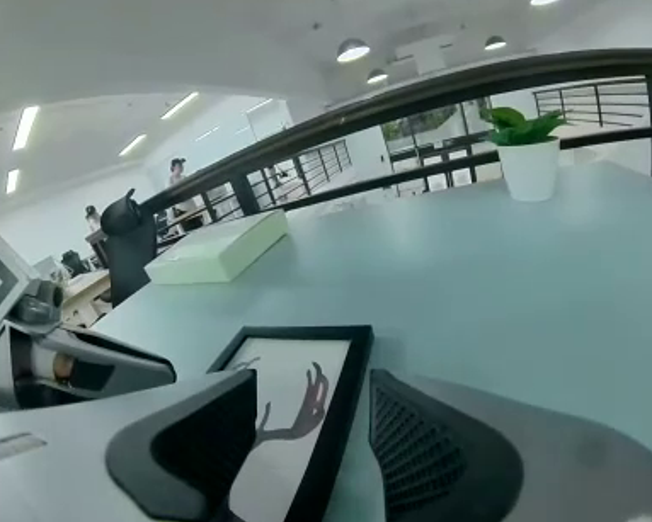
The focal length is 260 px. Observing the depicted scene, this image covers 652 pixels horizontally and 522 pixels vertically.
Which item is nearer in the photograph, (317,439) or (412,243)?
(317,439)

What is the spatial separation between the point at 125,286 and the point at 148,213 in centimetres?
37.1

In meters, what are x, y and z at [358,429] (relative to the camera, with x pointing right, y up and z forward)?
(0.022, -0.110, 0.151)

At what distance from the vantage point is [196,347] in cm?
29.2

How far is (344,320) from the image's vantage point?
0.845 ft

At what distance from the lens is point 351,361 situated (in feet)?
0.643

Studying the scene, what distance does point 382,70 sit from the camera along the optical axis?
16.074 ft

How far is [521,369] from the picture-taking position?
143 mm

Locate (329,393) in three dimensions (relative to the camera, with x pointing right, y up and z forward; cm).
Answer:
(0.3, -9.7, 17.7)

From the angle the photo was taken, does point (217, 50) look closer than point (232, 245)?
No

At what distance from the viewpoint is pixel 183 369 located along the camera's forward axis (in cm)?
25.9

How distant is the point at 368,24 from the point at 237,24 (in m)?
2.475

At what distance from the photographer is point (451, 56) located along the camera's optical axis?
14.464 ft

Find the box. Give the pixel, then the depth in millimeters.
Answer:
(217,250), 448 millimeters

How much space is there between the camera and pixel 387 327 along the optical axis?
0.229 metres

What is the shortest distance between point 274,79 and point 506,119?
4.460m

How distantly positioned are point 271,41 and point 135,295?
15.069 ft

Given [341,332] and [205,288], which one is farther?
[205,288]
